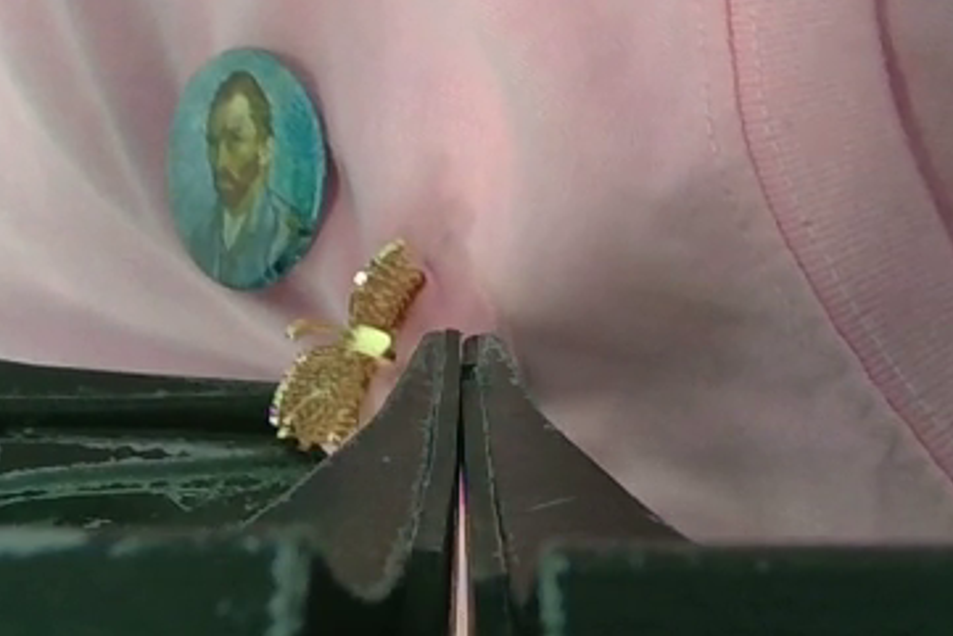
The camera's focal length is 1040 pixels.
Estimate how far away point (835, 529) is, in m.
0.13
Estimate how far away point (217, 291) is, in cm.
20.5
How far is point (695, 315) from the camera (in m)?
0.14
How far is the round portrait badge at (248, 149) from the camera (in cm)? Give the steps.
Actual size ≈ 4.4 cm
Edges: (248, 51), (248, 288)
Size in pixels = 288 - 51 = 237 px
Depth = focal length * actual size / size in pixels = 1040 * 4.4 / 237 = 19.3 cm
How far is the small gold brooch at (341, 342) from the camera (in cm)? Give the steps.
Actual size ≈ 3.5 cm
Edges: (290, 438), (396, 241)
Size in pixels = sqrt((396 - 290)^2 + (438 - 241)^2) = 224 px
Depth = focal length * actual size / size in pixels = 1040 * 3.5 / 224 = 16.2 cm
